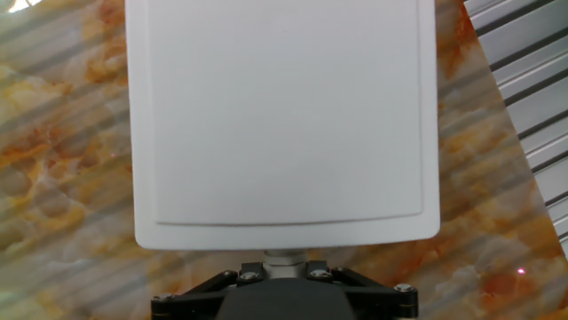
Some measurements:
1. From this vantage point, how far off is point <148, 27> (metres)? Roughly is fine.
Approximately 0.21 metres.
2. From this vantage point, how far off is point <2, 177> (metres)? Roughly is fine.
Approximately 0.40 metres.
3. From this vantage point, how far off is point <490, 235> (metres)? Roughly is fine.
Approximately 0.43 metres.
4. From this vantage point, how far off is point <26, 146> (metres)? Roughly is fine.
Approximately 0.40 metres.
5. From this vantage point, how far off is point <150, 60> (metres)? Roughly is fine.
Approximately 0.21 metres.
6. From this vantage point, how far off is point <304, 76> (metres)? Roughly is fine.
Approximately 0.22 metres.
